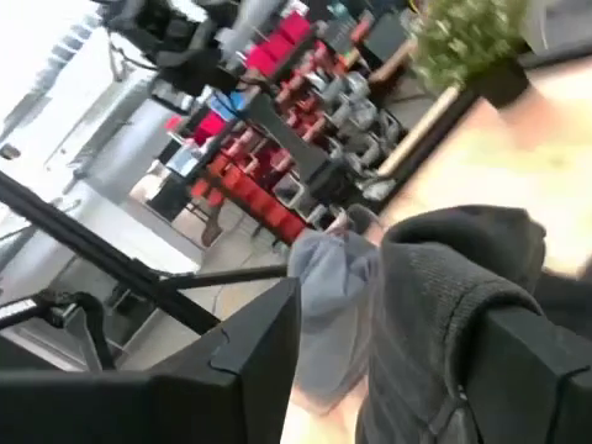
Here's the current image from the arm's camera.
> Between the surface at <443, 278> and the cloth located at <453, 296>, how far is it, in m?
0.005
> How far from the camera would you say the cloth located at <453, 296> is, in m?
0.091
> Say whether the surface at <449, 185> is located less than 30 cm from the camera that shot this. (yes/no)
No.
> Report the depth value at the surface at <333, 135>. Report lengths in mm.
2429
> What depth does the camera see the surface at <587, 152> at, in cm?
41.5
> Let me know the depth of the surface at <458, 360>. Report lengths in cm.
8.6
